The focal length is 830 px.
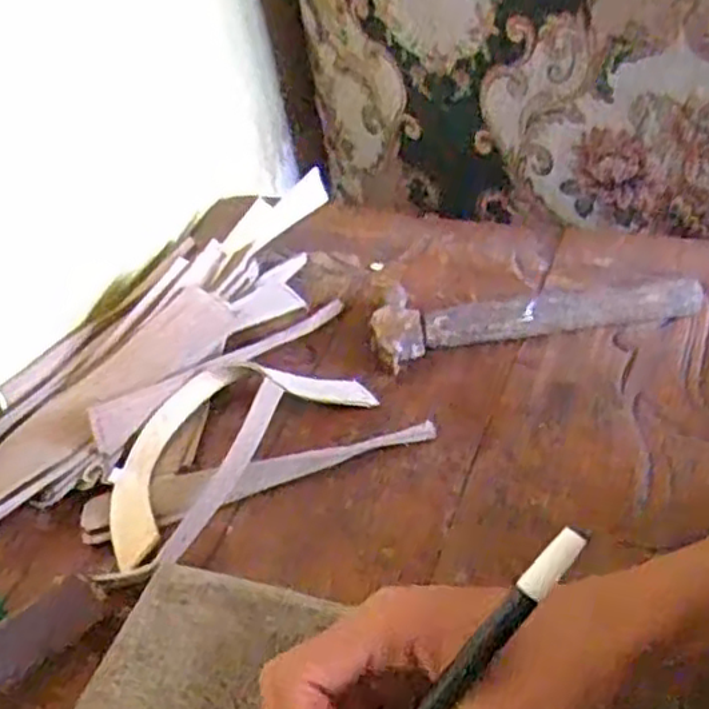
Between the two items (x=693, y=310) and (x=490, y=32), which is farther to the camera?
(x=490, y=32)

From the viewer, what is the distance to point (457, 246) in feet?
2.096

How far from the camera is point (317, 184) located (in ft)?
2.129

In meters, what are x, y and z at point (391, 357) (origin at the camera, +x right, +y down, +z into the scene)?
(0.024, 0.003, 0.524)

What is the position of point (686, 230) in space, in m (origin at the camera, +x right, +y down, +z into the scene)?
(0.247, -0.090, 0.615)

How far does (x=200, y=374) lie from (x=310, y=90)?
1.226 feet

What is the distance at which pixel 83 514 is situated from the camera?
18.20 inches

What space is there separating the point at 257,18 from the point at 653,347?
453 millimetres

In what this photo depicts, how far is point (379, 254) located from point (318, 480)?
23.2 centimetres

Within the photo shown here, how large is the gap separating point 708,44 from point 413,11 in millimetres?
208

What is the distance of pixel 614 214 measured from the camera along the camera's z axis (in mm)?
650

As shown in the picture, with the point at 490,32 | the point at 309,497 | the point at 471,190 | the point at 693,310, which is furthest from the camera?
the point at 471,190

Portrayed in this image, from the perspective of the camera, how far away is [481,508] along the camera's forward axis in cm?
44.0

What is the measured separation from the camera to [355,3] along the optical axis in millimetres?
680

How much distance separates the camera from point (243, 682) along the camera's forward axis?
0.357m

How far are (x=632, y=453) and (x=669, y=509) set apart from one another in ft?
0.136

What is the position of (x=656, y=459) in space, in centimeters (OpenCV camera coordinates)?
(17.1, 5.9, 45.2)

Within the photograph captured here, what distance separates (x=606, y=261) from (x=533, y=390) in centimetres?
13.4

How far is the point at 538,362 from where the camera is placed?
52.7 cm

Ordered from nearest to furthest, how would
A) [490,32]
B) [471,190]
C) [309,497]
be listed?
[309,497] → [490,32] → [471,190]

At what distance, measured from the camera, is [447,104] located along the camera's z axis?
67.4cm

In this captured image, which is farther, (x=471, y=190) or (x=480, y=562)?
(x=471, y=190)

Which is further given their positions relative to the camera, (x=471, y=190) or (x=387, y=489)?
(x=471, y=190)
